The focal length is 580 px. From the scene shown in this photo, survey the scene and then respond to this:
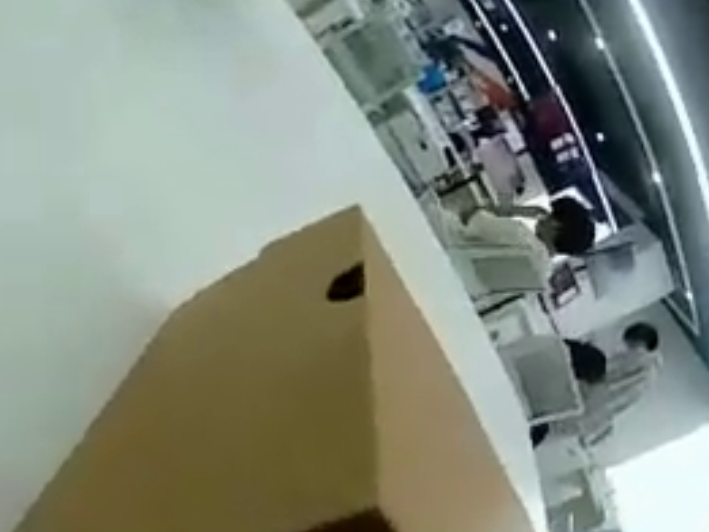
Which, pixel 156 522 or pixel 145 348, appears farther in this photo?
pixel 145 348

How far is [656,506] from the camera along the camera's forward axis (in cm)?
450.7

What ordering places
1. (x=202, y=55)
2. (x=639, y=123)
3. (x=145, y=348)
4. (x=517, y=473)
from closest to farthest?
(x=145, y=348)
(x=202, y=55)
(x=517, y=473)
(x=639, y=123)

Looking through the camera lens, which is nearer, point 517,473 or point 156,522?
point 156,522

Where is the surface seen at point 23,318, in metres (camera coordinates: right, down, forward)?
(-0.104, 0.016, 0.159)

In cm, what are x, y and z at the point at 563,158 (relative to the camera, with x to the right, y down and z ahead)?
(132.2, -67.6, 339.1)

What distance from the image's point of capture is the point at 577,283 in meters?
3.73

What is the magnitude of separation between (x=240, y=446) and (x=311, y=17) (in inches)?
130.73

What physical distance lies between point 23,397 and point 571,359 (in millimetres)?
3342

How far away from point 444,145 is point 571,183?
2.832 ft

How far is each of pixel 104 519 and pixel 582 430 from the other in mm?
3684

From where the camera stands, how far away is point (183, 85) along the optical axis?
36.2cm

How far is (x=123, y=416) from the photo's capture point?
155 millimetres

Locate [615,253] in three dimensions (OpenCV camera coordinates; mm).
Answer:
(1743, -109, 3541)

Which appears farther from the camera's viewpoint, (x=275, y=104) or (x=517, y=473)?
(x=517, y=473)

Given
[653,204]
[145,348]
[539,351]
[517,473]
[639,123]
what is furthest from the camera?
[653,204]

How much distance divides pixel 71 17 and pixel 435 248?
2.684 feet

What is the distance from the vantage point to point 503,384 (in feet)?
3.62

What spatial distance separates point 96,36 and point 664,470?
587.6cm

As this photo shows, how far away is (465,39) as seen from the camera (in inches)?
242.36

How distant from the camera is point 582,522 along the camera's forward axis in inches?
150.70

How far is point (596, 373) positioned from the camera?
10.324 ft

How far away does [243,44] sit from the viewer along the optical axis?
54.4 centimetres
